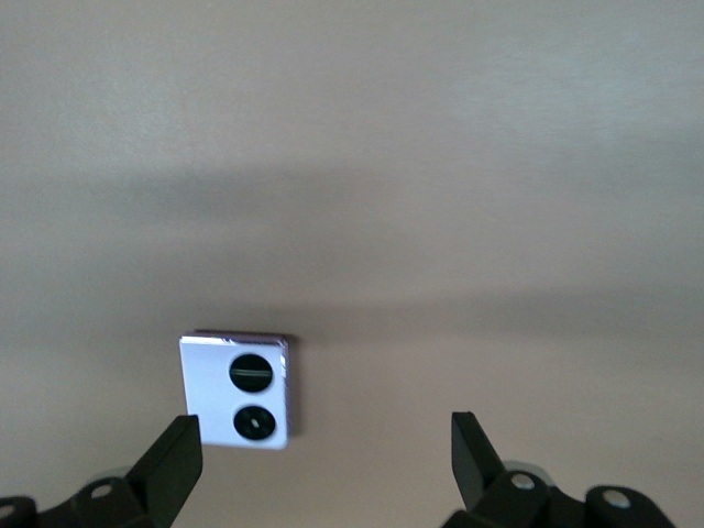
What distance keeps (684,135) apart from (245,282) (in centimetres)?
28.1

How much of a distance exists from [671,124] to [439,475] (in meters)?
0.277

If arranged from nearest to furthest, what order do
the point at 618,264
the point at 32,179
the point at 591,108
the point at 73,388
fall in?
1. the point at 591,108
2. the point at 618,264
3. the point at 32,179
4. the point at 73,388

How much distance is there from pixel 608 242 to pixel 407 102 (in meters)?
0.150

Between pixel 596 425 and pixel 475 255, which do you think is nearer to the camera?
pixel 475 255

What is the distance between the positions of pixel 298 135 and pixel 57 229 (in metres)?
0.184

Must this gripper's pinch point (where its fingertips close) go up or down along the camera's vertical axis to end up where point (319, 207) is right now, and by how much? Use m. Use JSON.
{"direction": "up", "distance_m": 0.097}

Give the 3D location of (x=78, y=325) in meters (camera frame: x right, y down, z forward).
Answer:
(-0.206, 0.044, 0.314)

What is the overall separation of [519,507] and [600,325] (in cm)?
21.9

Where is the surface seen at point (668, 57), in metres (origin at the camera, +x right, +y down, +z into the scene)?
(0.171, -0.114, 0.231)

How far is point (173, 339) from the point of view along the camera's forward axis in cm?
30.9

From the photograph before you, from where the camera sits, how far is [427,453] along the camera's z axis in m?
0.315

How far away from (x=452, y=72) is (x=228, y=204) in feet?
0.525

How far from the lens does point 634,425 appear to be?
293 mm

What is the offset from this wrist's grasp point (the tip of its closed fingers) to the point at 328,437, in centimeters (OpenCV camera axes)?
(-0.9, 7.0, 15.6)

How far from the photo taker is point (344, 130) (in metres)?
0.258

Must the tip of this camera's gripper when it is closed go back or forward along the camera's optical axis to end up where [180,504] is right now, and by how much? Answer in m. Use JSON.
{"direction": "back", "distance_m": 0.032}

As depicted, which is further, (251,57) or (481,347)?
(481,347)

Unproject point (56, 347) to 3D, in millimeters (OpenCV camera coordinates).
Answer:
(-227, 62, 321)

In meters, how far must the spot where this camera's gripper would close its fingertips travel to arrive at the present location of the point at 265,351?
0.132

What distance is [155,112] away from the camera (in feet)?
0.875

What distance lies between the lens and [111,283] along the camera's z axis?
302 millimetres

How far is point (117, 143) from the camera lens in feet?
0.900

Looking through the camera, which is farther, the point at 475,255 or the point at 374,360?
the point at 374,360

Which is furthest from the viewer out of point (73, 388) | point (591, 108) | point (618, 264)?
point (73, 388)

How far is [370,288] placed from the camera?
0.284 metres

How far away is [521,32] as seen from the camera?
0.234 metres
